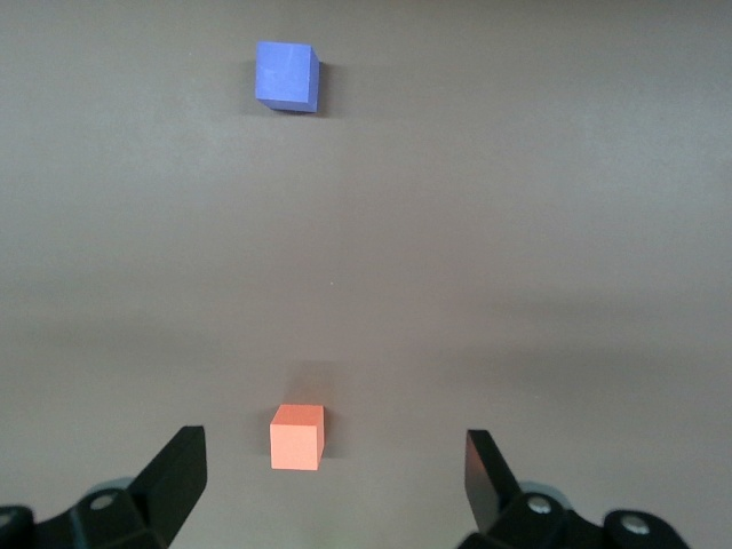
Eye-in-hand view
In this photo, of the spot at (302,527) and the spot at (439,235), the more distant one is the spot at (302,527).
